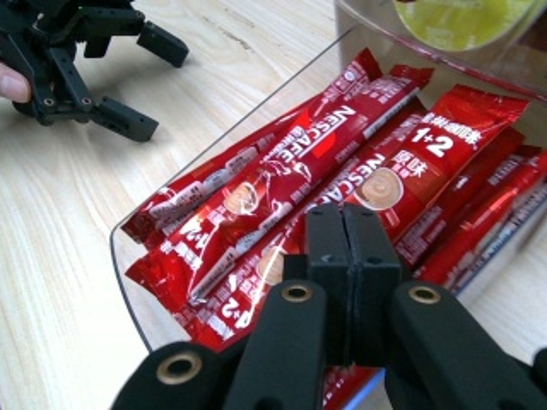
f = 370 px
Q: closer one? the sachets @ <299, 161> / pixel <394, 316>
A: pixel <394, 316>
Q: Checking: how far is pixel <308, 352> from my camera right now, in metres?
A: 0.055 metres
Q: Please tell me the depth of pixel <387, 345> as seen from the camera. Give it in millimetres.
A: 76 millimetres
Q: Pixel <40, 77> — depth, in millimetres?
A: 257 millimetres
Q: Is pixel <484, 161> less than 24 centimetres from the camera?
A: yes
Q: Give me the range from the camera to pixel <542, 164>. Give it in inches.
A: 4.8 inches
